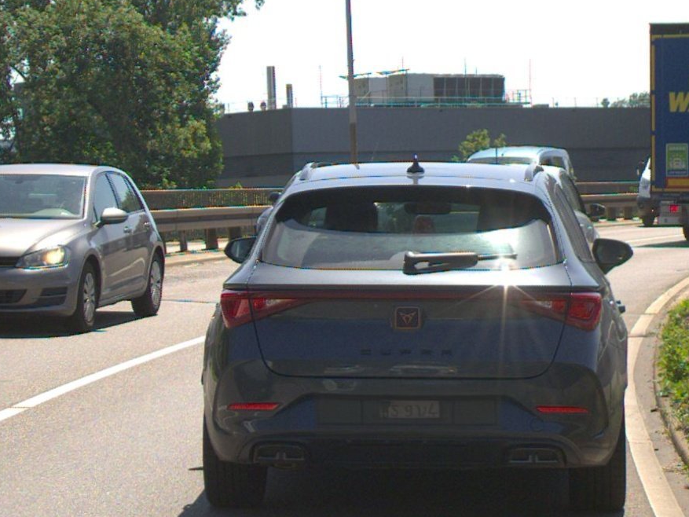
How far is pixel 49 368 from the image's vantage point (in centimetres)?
1880

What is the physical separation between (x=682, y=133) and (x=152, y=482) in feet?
122

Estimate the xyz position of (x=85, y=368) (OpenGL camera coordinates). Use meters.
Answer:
(-1.81, -0.77, -18.83)

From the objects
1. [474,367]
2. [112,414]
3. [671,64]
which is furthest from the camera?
[671,64]

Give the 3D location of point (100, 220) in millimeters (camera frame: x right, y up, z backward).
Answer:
(-2147, 332, -23596)

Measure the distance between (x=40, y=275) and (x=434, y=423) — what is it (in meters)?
13.1

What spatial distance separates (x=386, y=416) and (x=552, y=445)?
618mm

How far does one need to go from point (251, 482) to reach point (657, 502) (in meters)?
1.94

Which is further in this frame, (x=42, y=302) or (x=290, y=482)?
(x=42, y=302)

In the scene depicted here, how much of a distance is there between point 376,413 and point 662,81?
39350mm

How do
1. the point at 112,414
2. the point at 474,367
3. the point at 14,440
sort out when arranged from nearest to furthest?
the point at 474,367, the point at 14,440, the point at 112,414

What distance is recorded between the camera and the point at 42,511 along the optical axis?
442 inches

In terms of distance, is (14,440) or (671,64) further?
(671,64)

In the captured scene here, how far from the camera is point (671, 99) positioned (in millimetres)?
48353

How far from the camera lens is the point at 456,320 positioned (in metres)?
9.92

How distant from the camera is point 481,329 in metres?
9.90

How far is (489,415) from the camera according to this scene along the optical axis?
32.0 feet

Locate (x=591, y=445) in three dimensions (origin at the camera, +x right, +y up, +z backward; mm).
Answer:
(918, -691, -10060)

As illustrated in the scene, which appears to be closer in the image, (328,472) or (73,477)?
(328,472)

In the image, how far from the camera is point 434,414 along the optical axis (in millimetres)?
9976

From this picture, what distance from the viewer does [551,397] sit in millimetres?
9904

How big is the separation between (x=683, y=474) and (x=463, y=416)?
3.03 metres

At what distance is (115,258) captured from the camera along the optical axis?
23328 mm
